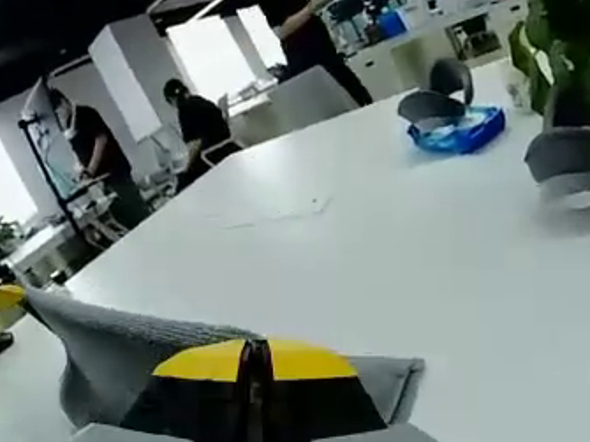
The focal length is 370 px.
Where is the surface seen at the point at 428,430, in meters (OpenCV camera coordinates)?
(0.090, 0.137, 0.203)

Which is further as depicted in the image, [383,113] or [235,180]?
[235,180]

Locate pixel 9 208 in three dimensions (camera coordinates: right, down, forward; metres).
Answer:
(-3.585, -0.041, 3.715)

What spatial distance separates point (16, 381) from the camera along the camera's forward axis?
0.470m

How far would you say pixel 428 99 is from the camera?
0.512 m

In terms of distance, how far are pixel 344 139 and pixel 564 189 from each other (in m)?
0.640

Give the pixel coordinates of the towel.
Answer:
[122,344]

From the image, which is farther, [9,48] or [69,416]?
[9,48]

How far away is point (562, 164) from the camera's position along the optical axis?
0.273 meters

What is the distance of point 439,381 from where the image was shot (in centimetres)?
23.3

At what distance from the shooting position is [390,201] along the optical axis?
506 mm

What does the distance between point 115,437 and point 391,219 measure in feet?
1.438

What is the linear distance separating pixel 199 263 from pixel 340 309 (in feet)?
1.107

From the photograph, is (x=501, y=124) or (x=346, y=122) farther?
(x=346, y=122)

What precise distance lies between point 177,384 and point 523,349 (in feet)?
0.782

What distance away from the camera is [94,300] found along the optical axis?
683mm

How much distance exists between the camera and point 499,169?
0.424 metres

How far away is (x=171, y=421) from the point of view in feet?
0.207
